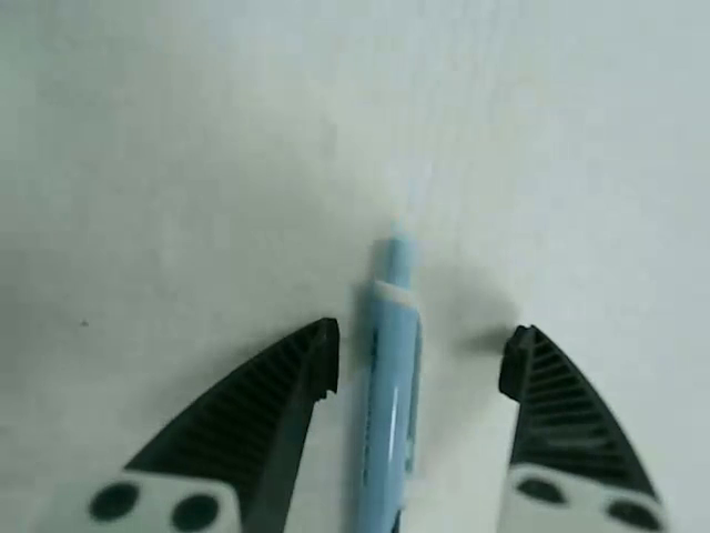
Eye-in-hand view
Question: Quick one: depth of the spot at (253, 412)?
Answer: 9.9 cm, roughly.

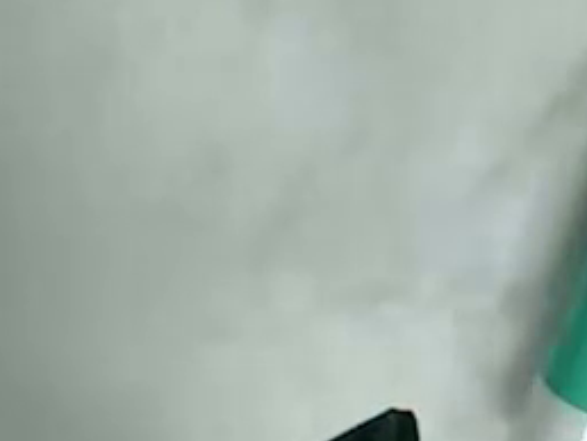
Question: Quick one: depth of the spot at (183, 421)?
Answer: 20.4 cm, roughly.

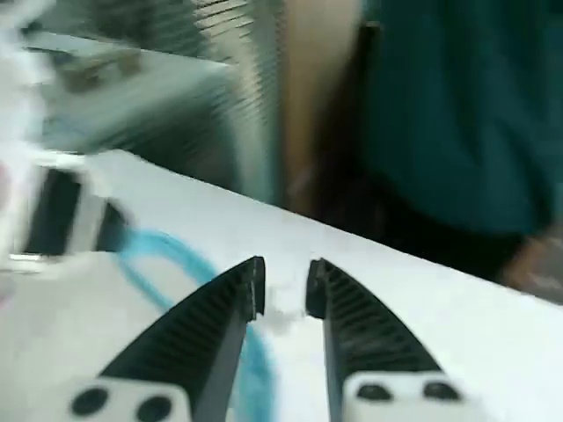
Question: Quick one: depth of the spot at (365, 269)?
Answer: 47.0 cm, roughly.

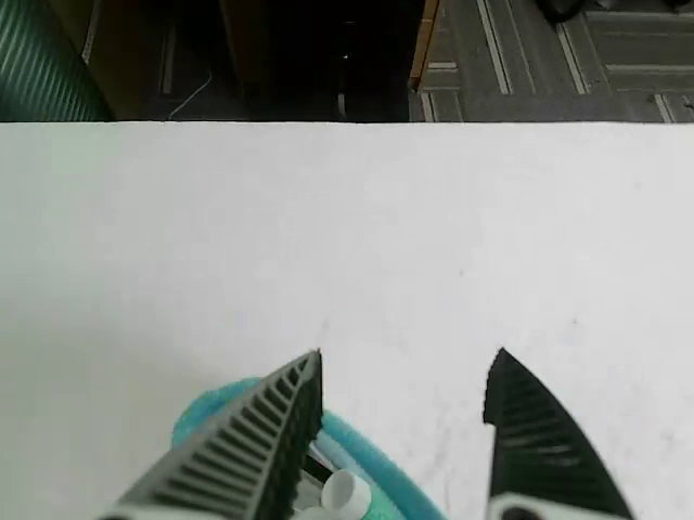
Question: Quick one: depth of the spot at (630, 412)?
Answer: 35.1 cm, roughly.

